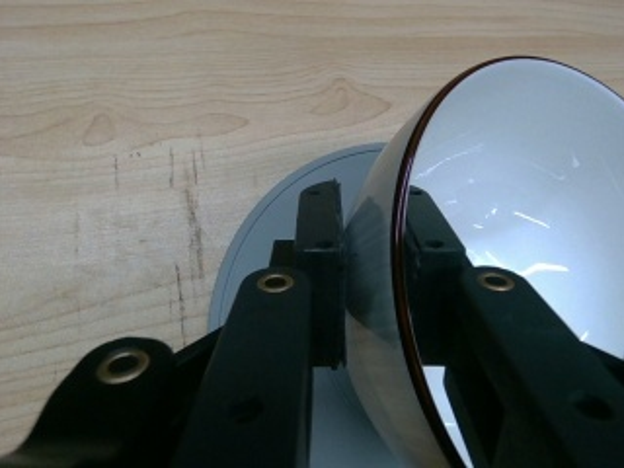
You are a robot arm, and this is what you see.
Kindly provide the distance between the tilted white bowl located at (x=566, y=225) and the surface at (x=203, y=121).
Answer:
0.158 m.
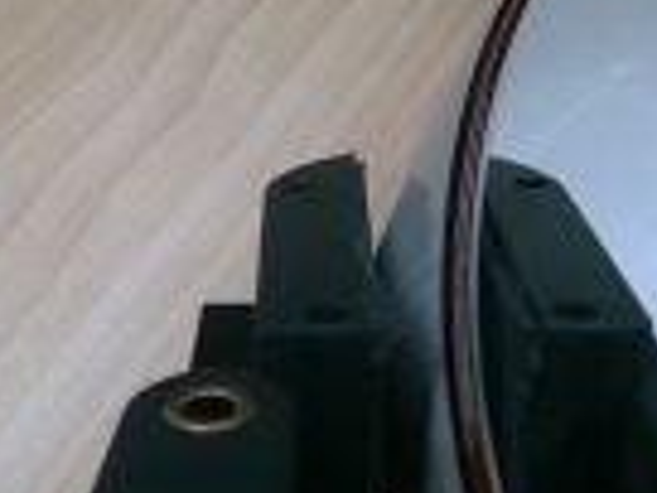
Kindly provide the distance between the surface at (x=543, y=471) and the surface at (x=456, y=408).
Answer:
0.009 m.
